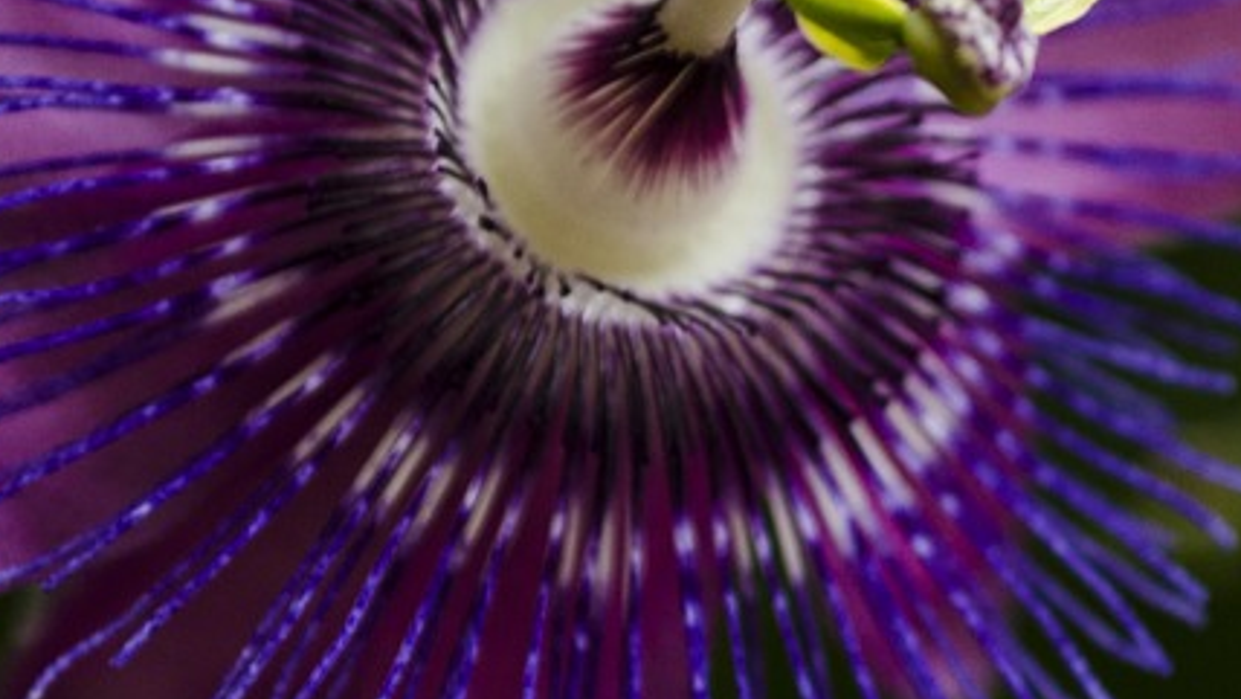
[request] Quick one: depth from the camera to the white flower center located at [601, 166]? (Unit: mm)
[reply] 207 mm
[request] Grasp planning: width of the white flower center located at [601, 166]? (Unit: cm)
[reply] 1.5 cm
